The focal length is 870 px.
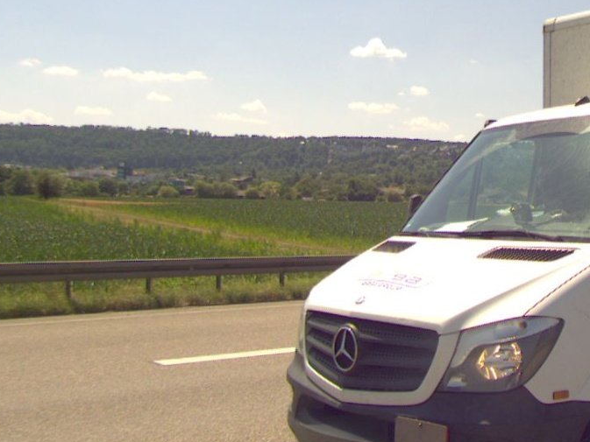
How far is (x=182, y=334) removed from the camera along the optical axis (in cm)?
1146

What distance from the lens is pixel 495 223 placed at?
5224mm

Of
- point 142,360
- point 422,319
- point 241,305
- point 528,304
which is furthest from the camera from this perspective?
point 241,305

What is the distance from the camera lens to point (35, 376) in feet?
28.5

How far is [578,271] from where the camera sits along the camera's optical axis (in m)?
4.05

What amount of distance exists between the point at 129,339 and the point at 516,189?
6364 millimetres

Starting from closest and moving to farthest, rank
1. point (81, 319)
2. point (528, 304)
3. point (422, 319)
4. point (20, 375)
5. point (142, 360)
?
point (528, 304) → point (422, 319) → point (20, 375) → point (142, 360) → point (81, 319)

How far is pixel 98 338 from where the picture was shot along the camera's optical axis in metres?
11.2

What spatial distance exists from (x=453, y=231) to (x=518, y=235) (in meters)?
0.62

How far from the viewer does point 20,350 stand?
10.3 meters

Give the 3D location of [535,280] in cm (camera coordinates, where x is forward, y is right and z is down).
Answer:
(409, 116, 28)

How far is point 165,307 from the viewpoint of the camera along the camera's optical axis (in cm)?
1465

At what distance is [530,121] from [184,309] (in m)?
9.47

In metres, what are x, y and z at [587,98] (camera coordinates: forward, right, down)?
(6.48, 2.27, -0.92)

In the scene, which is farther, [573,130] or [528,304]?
[573,130]

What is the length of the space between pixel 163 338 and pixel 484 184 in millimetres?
6303

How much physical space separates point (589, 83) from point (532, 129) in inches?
45.7

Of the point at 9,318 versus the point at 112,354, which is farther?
the point at 9,318

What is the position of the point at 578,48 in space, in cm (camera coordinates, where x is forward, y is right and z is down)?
(654, 221, -130)

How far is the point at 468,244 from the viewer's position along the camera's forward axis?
488 centimetres

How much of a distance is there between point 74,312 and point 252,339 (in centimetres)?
403

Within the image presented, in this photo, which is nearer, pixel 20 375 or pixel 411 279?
pixel 411 279

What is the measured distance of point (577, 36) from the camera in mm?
6394
